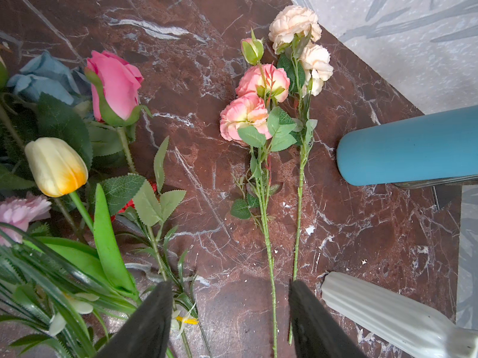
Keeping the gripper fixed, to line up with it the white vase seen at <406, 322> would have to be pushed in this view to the left.
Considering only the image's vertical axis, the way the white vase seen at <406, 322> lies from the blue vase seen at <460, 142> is down.
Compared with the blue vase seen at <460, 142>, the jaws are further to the left in the image.
